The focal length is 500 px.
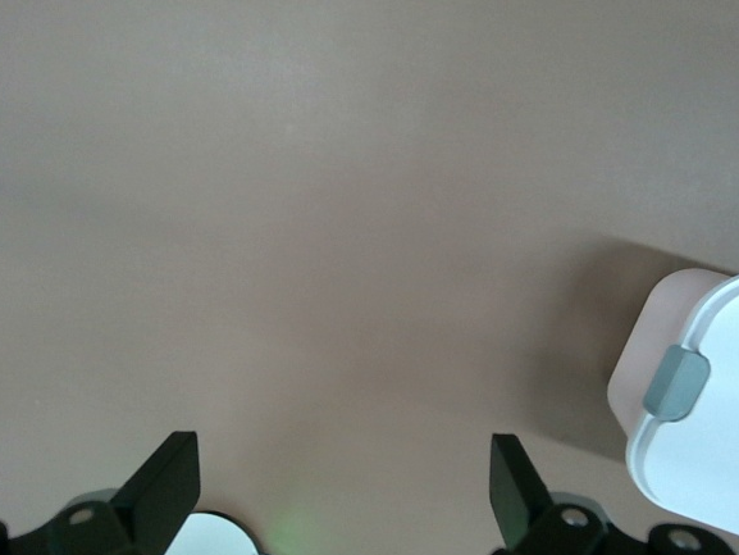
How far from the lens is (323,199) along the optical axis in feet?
1.890

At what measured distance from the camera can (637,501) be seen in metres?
0.620

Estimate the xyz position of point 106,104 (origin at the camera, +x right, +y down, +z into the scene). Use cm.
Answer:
(-30.7, -20.2, 57.7)

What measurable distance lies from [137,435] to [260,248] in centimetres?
31.8

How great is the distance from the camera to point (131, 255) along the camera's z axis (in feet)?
2.021

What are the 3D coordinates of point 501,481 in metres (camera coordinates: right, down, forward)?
(0.037, 0.057, 0.138)

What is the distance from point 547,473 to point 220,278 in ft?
1.561

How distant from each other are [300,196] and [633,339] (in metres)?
0.408

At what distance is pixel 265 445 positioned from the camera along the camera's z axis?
657mm

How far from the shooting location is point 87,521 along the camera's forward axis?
10.4cm

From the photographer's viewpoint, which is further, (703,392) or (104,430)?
(104,430)

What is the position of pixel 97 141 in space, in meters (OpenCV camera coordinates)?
(-0.323, -0.162, 0.588)

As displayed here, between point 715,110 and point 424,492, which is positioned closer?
point 715,110

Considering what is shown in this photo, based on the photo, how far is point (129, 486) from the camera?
119 mm

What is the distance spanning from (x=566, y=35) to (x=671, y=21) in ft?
0.342

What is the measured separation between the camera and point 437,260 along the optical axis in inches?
22.76

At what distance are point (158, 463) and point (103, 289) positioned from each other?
0.576 m

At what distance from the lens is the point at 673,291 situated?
0.496 m

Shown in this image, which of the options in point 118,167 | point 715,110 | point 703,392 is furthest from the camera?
point 118,167

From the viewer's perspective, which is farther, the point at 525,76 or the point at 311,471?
the point at 311,471

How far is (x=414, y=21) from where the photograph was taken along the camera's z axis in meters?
0.523

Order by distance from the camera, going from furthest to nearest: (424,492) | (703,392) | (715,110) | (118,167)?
(424,492)
(118,167)
(715,110)
(703,392)

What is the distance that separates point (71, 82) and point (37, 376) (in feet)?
1.262
